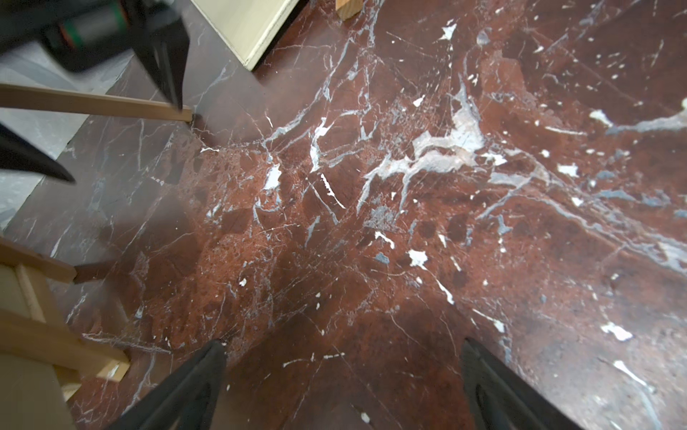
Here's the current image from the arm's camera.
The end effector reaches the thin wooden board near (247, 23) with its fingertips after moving 9.3 cm left, 13.7 cm up and 22.6 cm forward.
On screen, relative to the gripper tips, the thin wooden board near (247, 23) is higher.
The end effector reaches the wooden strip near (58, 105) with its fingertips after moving 23.2 cm left, 7.3 cm up and 15.1 cm forward.
